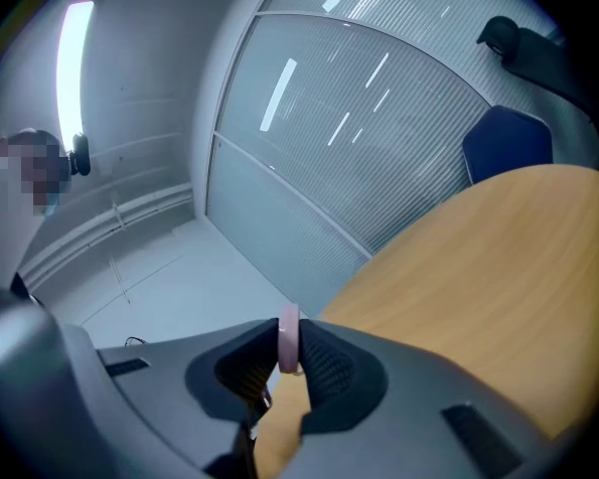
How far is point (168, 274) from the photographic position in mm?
1356

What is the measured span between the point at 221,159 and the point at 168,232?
52.12 inches

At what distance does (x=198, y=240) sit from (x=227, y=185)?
90.8 cm

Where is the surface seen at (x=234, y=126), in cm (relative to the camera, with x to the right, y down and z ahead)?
(-52.8, -93.8, 101.7)

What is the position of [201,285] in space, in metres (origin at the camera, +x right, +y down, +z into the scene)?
(-1.063, 0.498, 1.427)

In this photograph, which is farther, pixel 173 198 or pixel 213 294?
pixel 173 198

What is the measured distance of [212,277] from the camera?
152.6 cm

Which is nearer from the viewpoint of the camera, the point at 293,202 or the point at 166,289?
the point at 293,202

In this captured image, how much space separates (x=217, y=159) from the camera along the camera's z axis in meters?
1.280

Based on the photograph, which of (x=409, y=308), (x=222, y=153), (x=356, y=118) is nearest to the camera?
(x=409, y=308)

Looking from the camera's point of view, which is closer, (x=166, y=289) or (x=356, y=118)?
(x=356, y=118)

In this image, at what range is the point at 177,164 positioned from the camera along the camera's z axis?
5.593ft

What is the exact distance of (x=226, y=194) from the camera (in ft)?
4.737

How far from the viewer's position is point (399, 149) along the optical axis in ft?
2.030

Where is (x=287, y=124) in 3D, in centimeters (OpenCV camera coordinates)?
(-7.1, -73.6, 83.1)

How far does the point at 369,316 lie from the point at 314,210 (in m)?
0.764

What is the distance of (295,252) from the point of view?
1283 mm

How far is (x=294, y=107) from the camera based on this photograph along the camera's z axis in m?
0.753

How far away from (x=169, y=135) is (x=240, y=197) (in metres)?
1.250

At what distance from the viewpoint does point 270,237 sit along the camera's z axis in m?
1.371

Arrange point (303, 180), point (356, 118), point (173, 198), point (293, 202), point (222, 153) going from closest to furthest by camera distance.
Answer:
point (356, 118)
point (303, 180)
point (293, 202)
point (222, 153)
point (173, 198)

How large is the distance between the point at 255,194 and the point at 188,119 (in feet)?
4.279

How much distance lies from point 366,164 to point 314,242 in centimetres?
63.3
